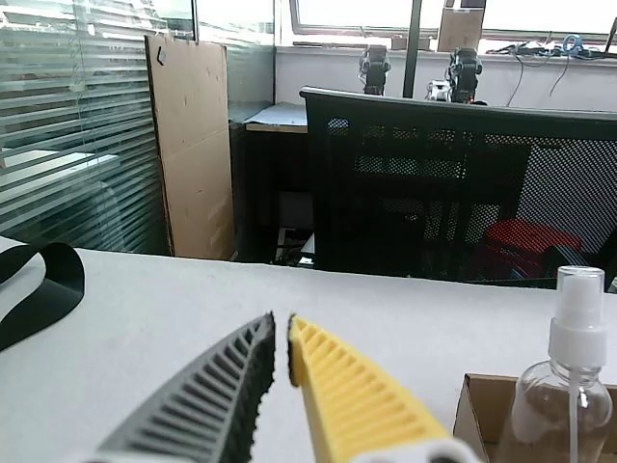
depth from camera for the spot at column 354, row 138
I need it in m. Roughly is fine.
0.63
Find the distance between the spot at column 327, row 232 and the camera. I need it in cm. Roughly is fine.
70
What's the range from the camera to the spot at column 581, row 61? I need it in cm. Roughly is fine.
170
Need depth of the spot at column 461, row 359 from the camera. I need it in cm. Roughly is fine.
36
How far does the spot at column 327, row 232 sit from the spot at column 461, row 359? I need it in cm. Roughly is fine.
36
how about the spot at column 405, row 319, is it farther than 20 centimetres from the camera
Yes
